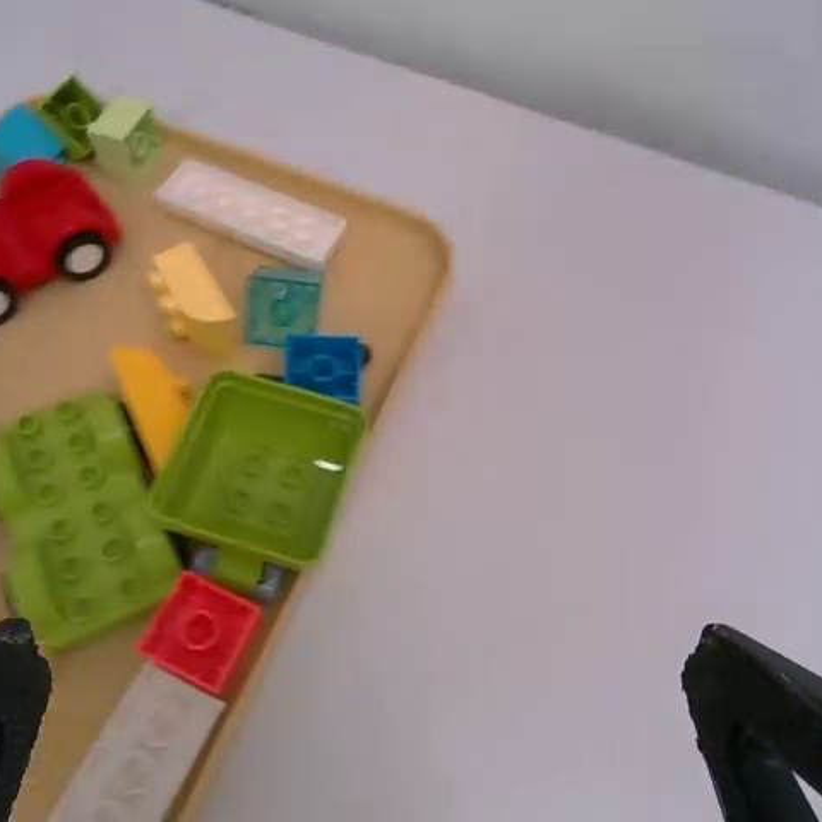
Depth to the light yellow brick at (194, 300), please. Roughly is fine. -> 0.29 metres
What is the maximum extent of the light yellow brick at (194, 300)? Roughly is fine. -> 0.06 metres
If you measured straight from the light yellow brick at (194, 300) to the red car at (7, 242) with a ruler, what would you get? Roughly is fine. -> 0.10 metres
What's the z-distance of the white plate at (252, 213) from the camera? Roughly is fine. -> 0.35 metres
